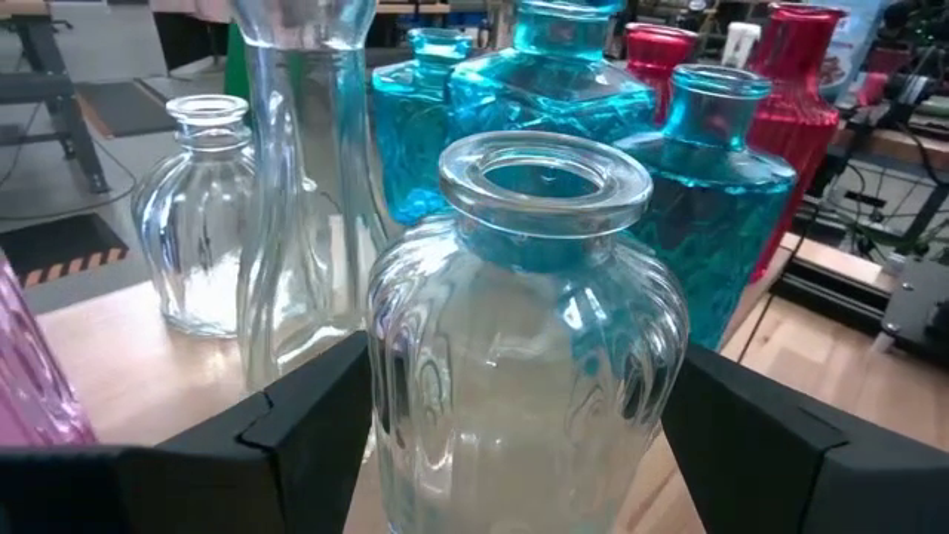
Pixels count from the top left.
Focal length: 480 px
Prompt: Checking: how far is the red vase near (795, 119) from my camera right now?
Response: 206 millimetres

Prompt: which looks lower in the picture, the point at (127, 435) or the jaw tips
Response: the point at (127, 435)

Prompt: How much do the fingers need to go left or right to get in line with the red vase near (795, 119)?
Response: 127 millimetres right

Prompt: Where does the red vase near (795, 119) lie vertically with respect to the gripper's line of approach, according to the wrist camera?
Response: 47 millimetres up

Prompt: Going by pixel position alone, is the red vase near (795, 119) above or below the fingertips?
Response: above

